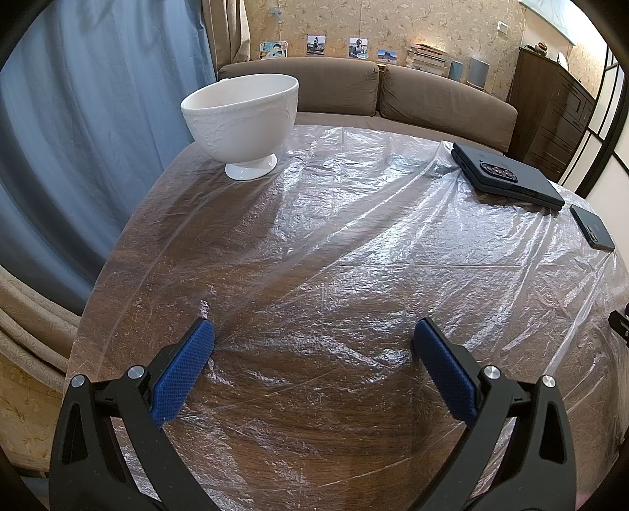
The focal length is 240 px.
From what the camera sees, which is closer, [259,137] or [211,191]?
[259,137]

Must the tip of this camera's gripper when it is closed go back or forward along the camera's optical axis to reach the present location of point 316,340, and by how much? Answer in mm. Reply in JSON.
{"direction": "back", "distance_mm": 19}

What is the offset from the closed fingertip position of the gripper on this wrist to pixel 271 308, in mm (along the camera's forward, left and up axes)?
(-10, 21, 9)

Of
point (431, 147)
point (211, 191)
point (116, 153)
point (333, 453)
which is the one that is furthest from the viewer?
point (116, 153)

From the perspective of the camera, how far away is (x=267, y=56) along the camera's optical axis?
1134mm

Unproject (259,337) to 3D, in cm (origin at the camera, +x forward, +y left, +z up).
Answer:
(11.2, 2.6, -3.9)

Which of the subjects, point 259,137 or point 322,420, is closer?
point 322,420

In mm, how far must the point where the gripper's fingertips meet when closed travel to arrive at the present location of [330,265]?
32

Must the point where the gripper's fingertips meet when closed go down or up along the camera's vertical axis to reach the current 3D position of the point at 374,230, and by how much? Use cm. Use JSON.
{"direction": "up", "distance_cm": 5.2}

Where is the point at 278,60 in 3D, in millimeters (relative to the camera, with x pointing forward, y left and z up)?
(1044, 193, 1138)

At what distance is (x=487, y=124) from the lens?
105.4 cm

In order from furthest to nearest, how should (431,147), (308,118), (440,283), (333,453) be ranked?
(308,118), (431,147), (440,283), (333,453)

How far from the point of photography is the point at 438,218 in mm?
158

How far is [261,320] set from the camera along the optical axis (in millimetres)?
117

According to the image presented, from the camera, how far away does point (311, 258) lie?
0.454ft

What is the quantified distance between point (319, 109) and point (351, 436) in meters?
1.470

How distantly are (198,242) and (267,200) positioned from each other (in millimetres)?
57

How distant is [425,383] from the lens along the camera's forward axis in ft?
0.317

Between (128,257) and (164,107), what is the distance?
104.1 centimetres

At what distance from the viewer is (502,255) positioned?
5.51 inches

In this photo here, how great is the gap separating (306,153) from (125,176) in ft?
2.622

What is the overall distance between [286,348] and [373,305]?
0.161ft

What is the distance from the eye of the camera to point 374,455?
0.078m

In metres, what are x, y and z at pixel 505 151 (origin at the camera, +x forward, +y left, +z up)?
(1.137, -1.321, 0.725)

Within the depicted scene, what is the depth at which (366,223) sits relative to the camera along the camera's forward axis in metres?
0.154

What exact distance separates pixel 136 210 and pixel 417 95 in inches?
58.22

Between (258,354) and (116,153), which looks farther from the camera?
(116,153)
